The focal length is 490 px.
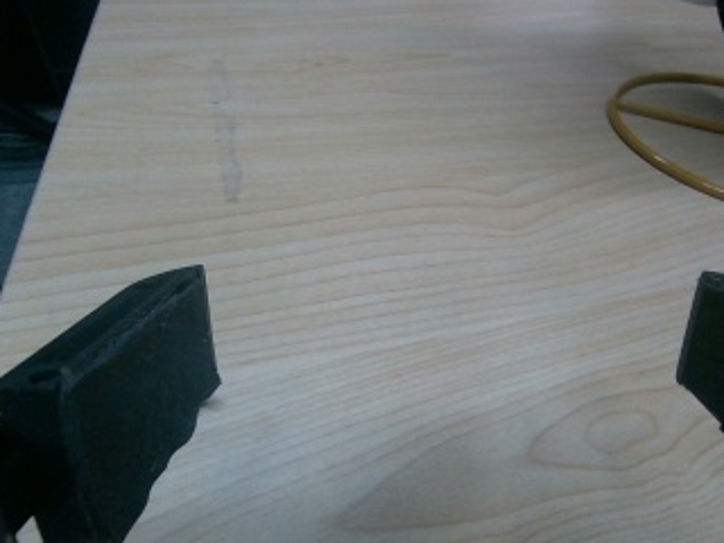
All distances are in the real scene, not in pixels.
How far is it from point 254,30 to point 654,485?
1.210ft

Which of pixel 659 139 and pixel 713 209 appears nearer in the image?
pixel 713 209

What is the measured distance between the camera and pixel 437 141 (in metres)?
0.26

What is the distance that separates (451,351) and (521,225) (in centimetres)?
7.9

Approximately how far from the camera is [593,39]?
15.05 inches

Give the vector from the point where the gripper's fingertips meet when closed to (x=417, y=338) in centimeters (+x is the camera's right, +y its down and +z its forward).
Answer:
(0.1, 1.6, 5.8)

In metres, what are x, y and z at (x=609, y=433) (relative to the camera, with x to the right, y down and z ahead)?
(0.076, 0.050, 0.145)

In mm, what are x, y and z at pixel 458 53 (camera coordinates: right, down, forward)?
(70, -158, 349)

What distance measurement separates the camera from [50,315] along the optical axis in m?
0.18

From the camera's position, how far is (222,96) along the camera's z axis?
0.953 ft

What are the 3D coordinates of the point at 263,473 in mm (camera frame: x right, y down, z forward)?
(-27, 56, 138)

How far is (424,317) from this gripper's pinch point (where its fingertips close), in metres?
0.07

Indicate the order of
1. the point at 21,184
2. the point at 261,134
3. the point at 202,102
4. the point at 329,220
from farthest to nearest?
1. the point at 21,184
2. the point at 202,102
3. the point at 261,134
4. the point at 329,220

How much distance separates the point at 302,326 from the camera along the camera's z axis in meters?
0.17

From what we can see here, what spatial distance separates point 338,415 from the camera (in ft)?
0.49

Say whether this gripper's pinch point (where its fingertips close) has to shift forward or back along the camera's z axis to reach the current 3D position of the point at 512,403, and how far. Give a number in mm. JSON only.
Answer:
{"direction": "forward", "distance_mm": 40}

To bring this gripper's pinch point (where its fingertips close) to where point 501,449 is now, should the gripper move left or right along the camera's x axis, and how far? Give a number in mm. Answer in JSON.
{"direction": "right", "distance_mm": 23}

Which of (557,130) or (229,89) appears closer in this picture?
(557,130)

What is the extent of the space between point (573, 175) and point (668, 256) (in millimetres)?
64

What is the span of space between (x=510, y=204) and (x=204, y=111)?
173mm

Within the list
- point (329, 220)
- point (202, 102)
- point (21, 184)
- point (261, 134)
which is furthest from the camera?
point (21, 184)

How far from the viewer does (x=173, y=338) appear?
0.252 feet

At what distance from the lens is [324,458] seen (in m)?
0.14

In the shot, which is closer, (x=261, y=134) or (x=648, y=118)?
(x=261, y=134)

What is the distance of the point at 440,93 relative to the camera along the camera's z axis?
30.2 cm

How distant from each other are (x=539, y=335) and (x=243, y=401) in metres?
0.10

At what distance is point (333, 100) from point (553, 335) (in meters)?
0.19
